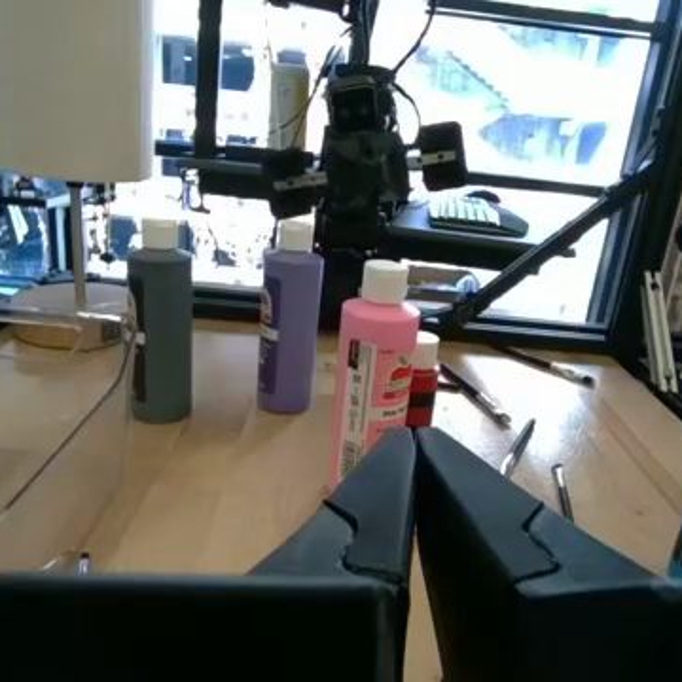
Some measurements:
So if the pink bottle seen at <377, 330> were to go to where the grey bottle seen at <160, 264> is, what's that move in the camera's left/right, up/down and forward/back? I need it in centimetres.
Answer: left 15.9 centimeters, up 5.2 centimeters, forward 8.3 centimeters
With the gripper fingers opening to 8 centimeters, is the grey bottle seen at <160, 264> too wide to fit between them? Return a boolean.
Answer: false
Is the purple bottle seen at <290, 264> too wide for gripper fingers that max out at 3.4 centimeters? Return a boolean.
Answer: true
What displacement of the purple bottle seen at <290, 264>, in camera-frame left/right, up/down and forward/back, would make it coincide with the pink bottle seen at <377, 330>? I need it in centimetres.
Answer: right 6.4 centimeters, down 5.6 centimeters, back 11.5 centimeters
